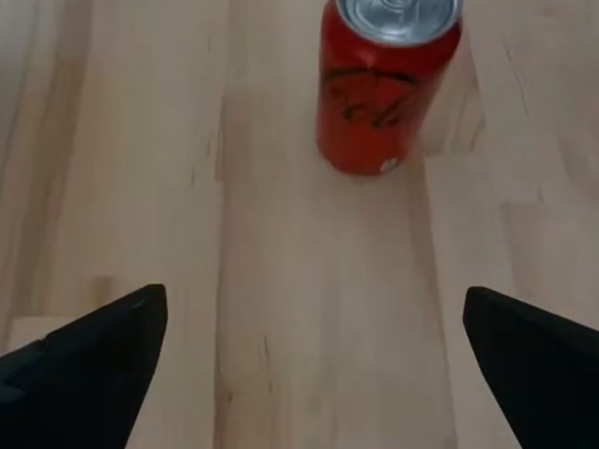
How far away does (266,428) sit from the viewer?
247mm

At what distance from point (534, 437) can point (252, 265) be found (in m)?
0.21

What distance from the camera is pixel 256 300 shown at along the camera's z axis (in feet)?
0.89

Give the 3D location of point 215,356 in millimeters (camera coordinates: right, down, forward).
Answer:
(-52, 81, 261)

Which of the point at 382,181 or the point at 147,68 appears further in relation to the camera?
the point at 147,68

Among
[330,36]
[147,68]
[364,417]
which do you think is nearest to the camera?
[330,36]

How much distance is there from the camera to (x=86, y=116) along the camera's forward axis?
318 millimetres

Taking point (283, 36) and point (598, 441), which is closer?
point (598, 441)

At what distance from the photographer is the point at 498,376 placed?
95mm

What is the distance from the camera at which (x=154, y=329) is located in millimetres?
96

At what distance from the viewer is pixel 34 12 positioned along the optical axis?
1.161 feet

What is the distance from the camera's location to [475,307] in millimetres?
105

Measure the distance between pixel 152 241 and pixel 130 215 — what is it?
2.6 cm

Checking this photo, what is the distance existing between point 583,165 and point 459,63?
114mm

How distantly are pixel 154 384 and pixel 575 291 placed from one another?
10.50 inches

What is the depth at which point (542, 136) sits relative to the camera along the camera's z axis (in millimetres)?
311

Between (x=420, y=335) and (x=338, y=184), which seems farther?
(x=338, y=184)

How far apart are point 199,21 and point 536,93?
0.26 meters

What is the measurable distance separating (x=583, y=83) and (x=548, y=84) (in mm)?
25

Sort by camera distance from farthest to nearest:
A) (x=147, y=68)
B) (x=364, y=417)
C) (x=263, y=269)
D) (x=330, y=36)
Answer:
(x=147, y=68), (x=263, y=269), (x=364, y=417), (x=330, y=36)

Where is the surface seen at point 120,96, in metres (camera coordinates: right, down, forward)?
(-0.136, -0.098, 0.324)

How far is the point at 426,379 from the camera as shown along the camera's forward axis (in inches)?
10.11

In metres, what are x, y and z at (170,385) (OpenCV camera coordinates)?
(-0.078, 0.098, 0.255)
